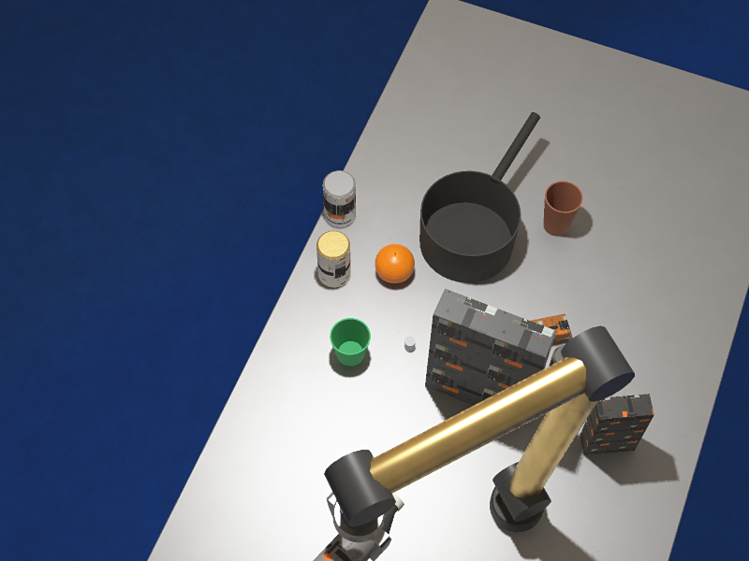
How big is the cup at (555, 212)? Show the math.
Physical span ≈ 11.3 cm
Edge pixels: (546, 231), (571, 183)
Span in pixels = sqrt((571 - 546)^2 + (231 - 183)^2) = 54 px
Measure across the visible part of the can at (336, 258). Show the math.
Physical span ≈ 6.2 cm
Edge pixels: (318, 259), (349, 258)
Span in pixels = sqrt((349 - 318)^2 + (259 - 258)^2) = 31 px
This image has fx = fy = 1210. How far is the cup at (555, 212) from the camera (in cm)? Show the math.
Distance from the camera = focal length * physical span / span in pixels = 1210 * 11.3 / 54 = 253.2 cm
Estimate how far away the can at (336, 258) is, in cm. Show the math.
Distance from the camera = focal length * physical span / span in pixels = 1210 * 6.2 / 31 = 242.0 cm
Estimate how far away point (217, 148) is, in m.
3.731
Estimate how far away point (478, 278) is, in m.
2.450
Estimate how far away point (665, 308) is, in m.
2.440
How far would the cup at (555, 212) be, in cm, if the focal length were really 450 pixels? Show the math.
Distance from the camera = focal length * physical span / span in pixels = 450 * 11.3 / 54 = 94.2 cm
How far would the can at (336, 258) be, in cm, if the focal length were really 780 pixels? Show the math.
Distance from the camera = focal length * physical span / span in pixels = 780 * 6.2 / 31 = 156.0 cm
